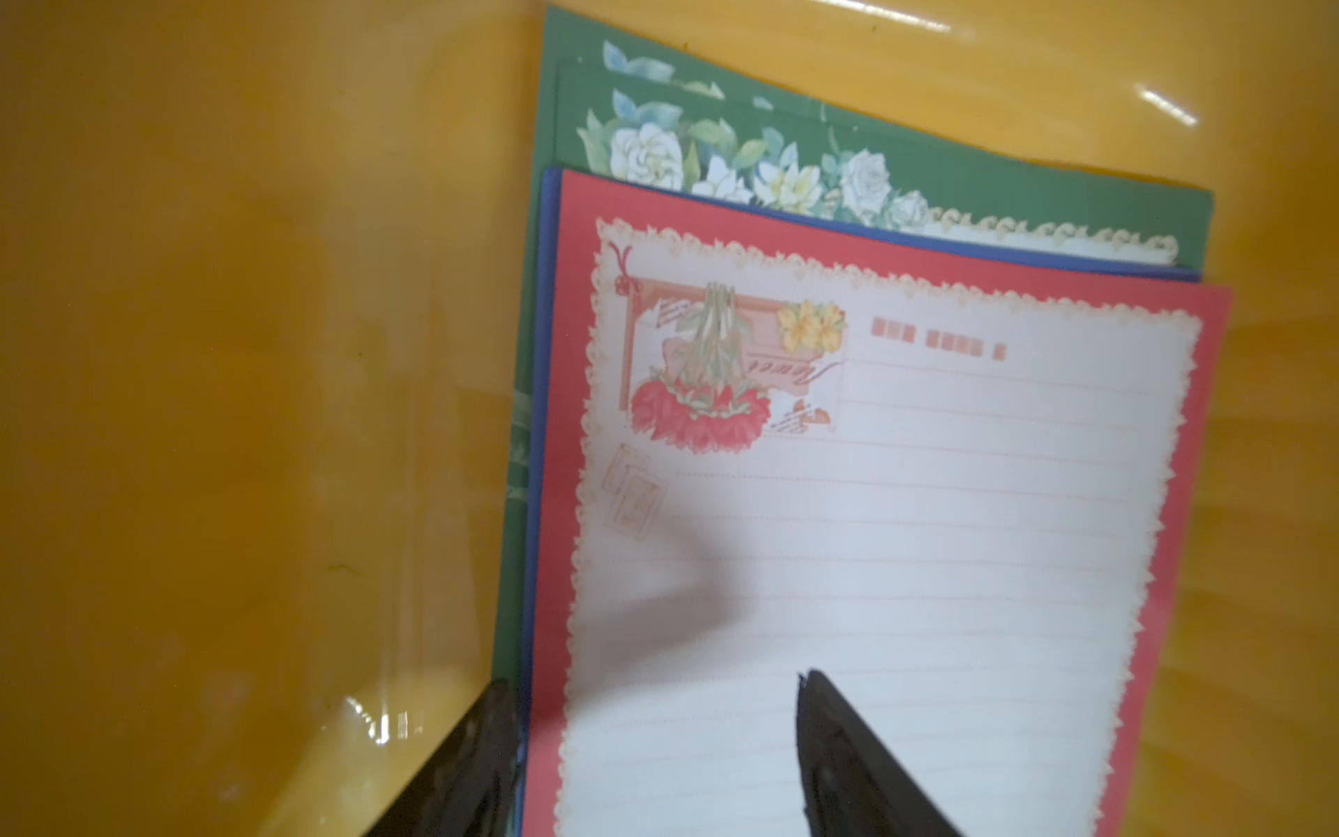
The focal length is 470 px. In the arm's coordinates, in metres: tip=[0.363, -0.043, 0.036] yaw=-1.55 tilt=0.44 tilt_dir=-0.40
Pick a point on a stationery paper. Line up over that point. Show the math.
Stationery paper: pixel (872, 448)
Spot straight below the gripper: (648, 661)
Error right in the image: about 0.053 m
Error up in the image: about 0.045 m
Image right, in the arm's axes = (cos(yaw), sin(yaw)) = (cos(-1.55), sin(-1.55)) = (0.021, -1.000)
Image up, in the arm's axes = (-sin(yaw), cos(yaw)) = (1.000, 0.021)
Move = error right * image right + error up * image up = 0.053 * (0.021, -1.000) + 0.045 * (1.000, 0.021) = (0.046, -0.052) m
New position = tip + move = (0.363, -0.043) + (0.046, -0.052) = (0.409, -0.095) m
Distance to move = sqrt(0.046^2 + (-0.052)^2) = 0.069 m
Lined up before the move (within 0.02 m)? 0.069 >= 0.02, so no
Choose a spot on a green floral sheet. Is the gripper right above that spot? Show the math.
Green floral sheet: pixel (653, 117)
Spot straight below the gripper: (648, 661)
Error right in the image: about 0.001 m
Error up in the image: about 0.108 m
Image right, in the arm's axes = (cos(yaw), sin(yaw)) = (cos(-1.55), sin(-1.55)) = (0.021, -1.000)
Image up, in the arm's axes = (-sin(yaw), cos(yaw)) = (1.000, 0.021)
Move = error right * image right + error up * image up = 0.001 * (0.021, -1.000) + 0.108 * (1.000, 0.021) = (0.108, 0.001) m
New position = tip + move = (0.363, -0.043) + (0.108, 0.001) = (0.471, -0.042) m
Distance to move = sqrt(0.108^2 + 0.001^2) = 0.108 m
Lined up (within 0.02 m)? 0.108 >= 0.02, so no
